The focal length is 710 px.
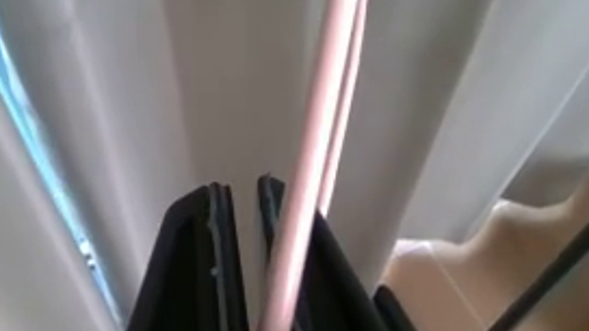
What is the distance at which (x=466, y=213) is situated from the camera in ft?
3.992

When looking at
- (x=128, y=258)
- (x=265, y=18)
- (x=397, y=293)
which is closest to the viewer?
(x=265, y=18)

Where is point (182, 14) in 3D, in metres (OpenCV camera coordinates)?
(-0.086, -0.114, 0.543)

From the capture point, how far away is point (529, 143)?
1.042 meters

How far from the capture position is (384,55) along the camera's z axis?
0.721 metres

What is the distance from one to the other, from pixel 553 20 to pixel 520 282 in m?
0.598

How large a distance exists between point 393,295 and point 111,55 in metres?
0.887

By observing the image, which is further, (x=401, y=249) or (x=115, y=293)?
(x=401, y=249)

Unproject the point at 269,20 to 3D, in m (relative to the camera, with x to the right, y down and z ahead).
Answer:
(-0.021, -0.105, 0.536)

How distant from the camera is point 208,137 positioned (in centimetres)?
67.9

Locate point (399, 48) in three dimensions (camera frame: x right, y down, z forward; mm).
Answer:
(96, -109, 711)

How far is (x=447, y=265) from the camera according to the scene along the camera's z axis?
1314mm

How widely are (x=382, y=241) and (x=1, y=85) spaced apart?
72.6 cm

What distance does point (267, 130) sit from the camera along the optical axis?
0.657 meters

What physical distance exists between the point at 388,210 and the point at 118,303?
1.353 ft

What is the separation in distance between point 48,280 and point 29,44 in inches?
11.55

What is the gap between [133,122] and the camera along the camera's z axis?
1.741 feet

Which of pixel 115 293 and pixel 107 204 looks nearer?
pixel 107 204

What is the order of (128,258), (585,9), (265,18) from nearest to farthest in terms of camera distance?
(265,18), (128,258), (585,9)

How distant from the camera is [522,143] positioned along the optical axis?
3.422 ft

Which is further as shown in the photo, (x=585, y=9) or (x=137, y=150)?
(x=585, y=9)

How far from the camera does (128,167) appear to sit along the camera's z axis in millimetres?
549

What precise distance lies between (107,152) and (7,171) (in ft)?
0.242
